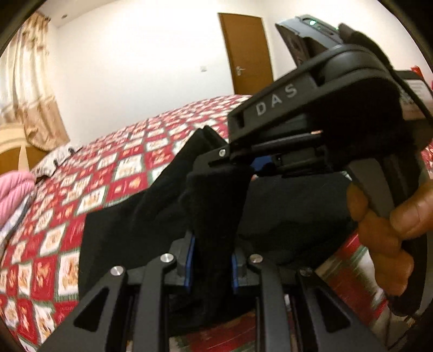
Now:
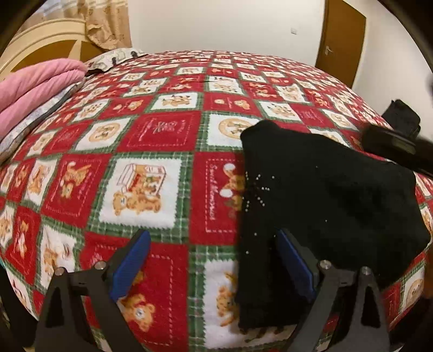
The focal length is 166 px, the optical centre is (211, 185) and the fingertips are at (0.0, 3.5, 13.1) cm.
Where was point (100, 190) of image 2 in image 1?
[56, 277]
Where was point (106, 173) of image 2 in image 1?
[57, 267]
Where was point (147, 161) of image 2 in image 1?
[74, 254]
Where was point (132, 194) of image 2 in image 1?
[69, 276]
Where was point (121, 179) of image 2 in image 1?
[64, 269]
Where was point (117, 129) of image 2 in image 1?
[59, 235]
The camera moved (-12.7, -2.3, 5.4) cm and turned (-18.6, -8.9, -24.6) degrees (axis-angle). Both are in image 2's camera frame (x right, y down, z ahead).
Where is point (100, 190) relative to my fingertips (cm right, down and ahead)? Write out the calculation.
In image 1: (56, 277)
Lens distortion: too large to triangulate
Estimated depth ≈ 13.7 cm
Right of the camera ≈ -10.9 cm
Down from the camera ≈ 0.5 cm
From the fingertips = (right, down, depth) - fingertips = (-10.9, 0.5, 13.7) - (0.0, 3.5, 13.1) = (-10.9, -3.0, 0.6) cm
Between the fingers? no
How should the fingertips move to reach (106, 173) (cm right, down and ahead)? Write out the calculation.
In image 1: (57, 267)
Lens distortion: too large to triangulate
Estimated depth ≈ 15.0 cm
Right of the camera ≈ -11.1 cm
Down from the camera ≈ -1.2 cm
From the fingertips = (right, down, depth) - fingertips = (-11.1, -1.2, 15.0) - (0.0, 3.5, 13.1) = (-11.1, -4.7, 1.9) cm
Between the fingers? no
